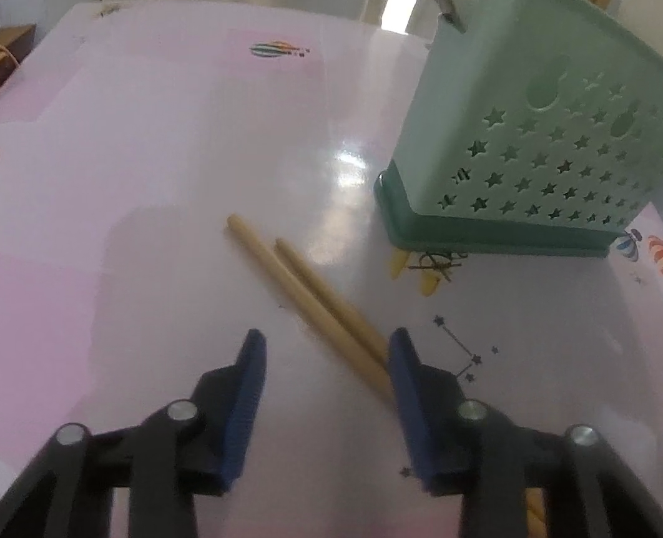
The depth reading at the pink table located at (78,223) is 0.16 m.
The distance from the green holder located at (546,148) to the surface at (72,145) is 0.26 m.
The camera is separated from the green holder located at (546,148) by 0.15 m.
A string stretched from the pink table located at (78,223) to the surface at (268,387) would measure 0.12 m.
